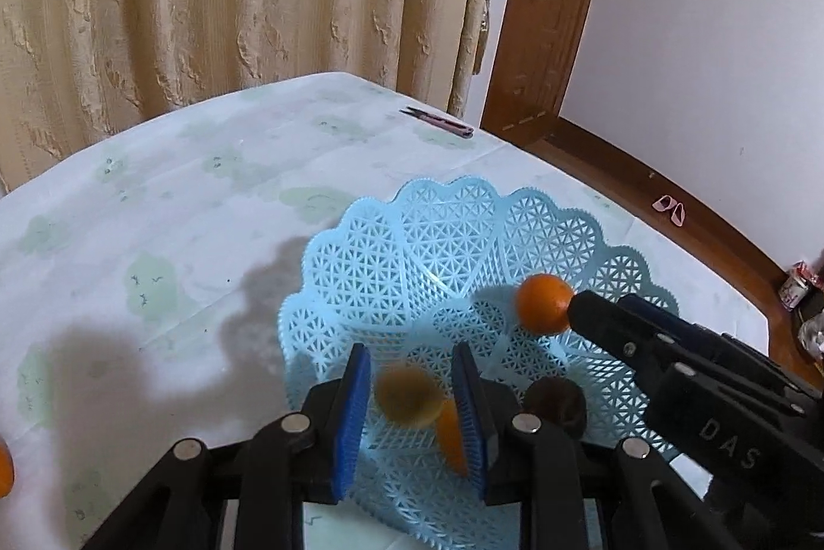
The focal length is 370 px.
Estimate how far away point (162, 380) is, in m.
0.17
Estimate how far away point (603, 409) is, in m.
0.17
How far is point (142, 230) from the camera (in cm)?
24.4
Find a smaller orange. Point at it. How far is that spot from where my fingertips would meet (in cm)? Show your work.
Where the fingertips would meet: at (409, 355), depth ≈ 13.1 cm
Smaller orange: at (544, 295), depth ≈ 19.9 cm
Forward = object depth - fingertip depth = 19.9 - 13.1 = 6.8 cm
Right of the fingertips ≈ 7.7 cm
Down from the fingertips ≈ -1.5 cm
Distance = √(forward² + right² + down²) = √(6.8² + 7.7² + (-1.5)²) = 10.4 cm
